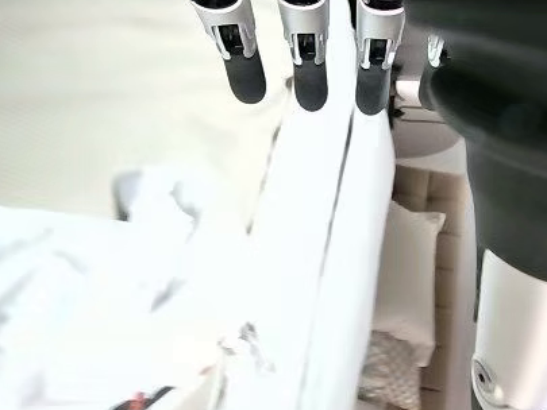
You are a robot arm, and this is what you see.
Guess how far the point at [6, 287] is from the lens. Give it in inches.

Depth: 12.1 in.

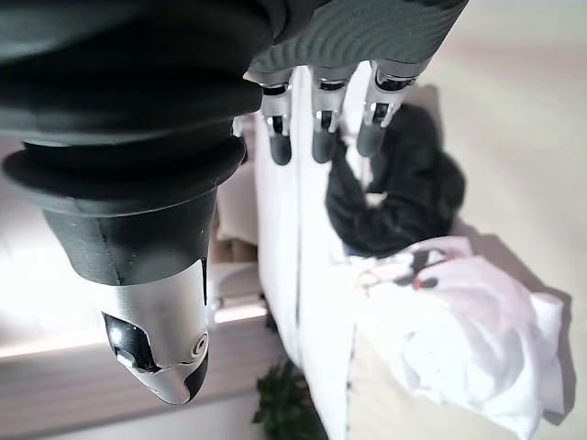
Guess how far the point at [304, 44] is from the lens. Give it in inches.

Depth: 3.7 in.

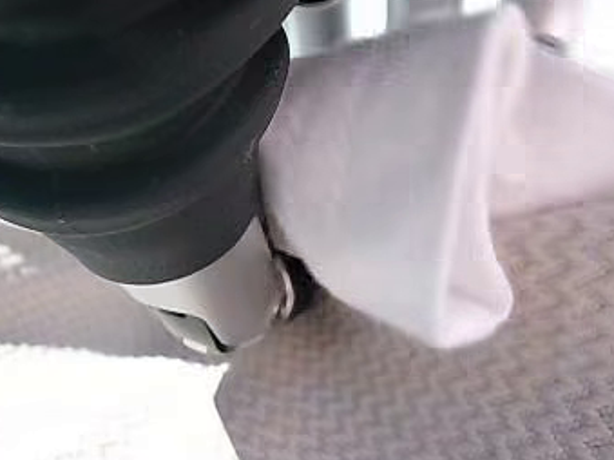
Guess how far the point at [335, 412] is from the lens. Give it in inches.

Depth: 3.3 in.

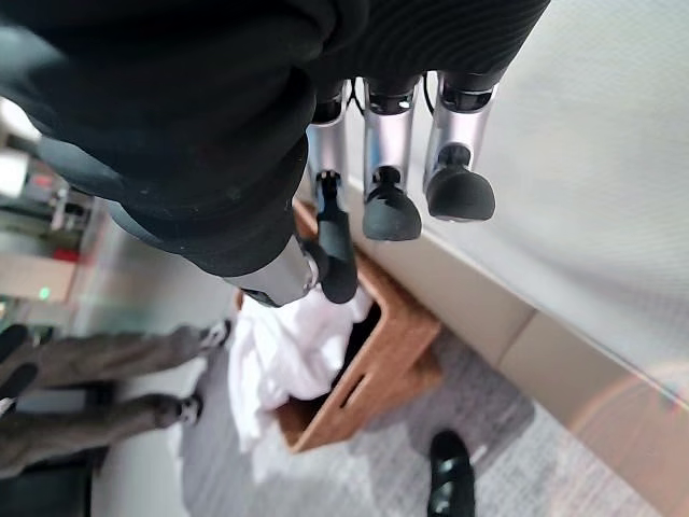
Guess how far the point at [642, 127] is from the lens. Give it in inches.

Depth: 5.1 in.

